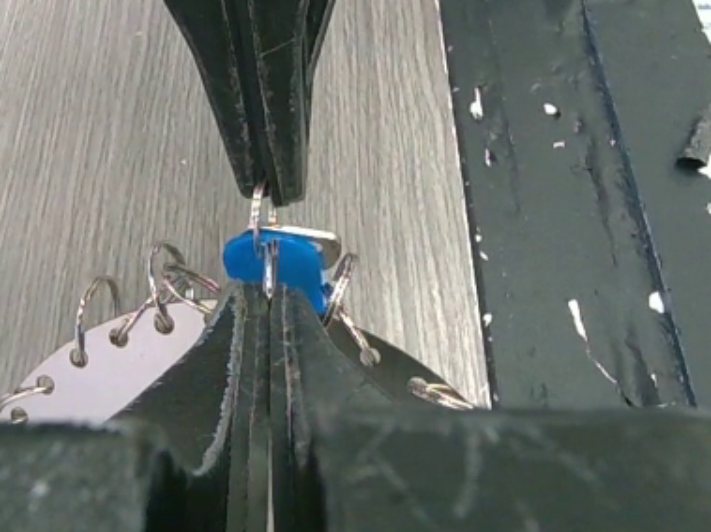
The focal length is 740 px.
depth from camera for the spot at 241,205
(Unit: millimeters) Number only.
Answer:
275
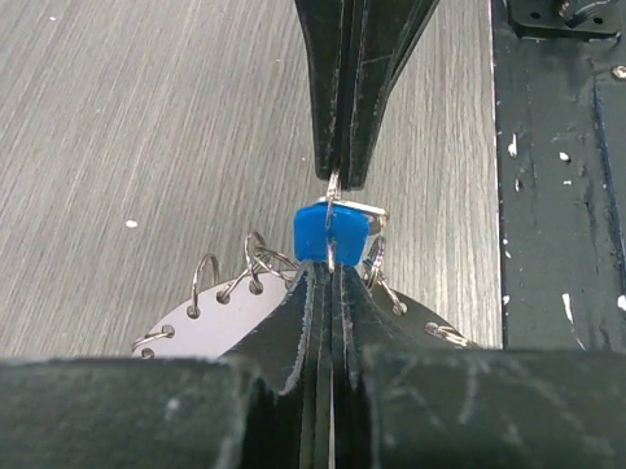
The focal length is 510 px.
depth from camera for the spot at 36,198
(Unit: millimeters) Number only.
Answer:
277
